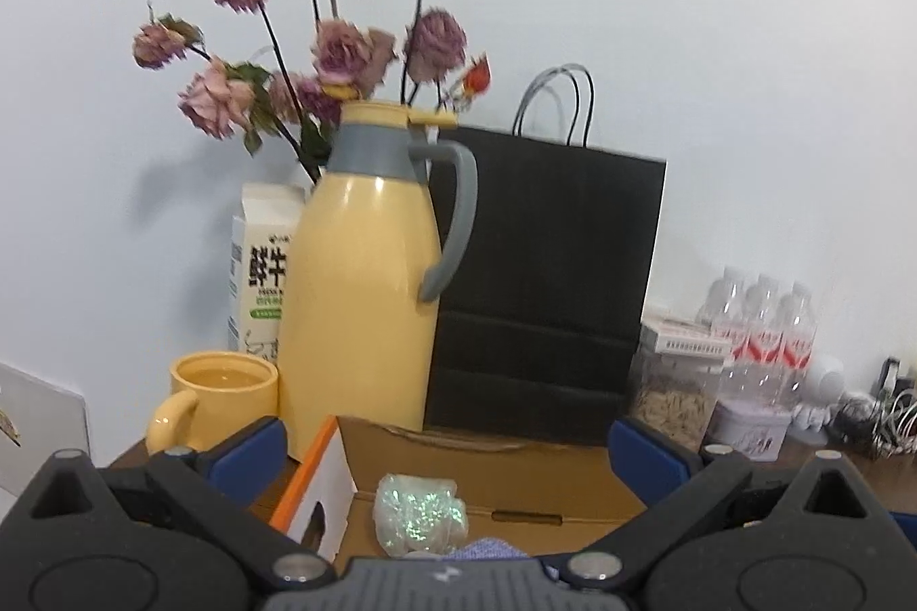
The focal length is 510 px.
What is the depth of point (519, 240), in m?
0.536
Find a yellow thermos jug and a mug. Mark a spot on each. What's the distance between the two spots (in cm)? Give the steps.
Yellow thermos jug: at (368, 266), depth: about 39.0 cm
Mug: at (221, 391), depth: about 36.2 cm
Difference across the image: about 15.1 cm
Depth difference = 39.0 - 36.2 = 2.8 cm
Distance = sqrt(difference across the image^2 + depth difference^2) = sqrt(15.1^2 + 2.8^2) = 15.4 cm
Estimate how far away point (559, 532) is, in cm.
36.7
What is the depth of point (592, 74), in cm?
60.3
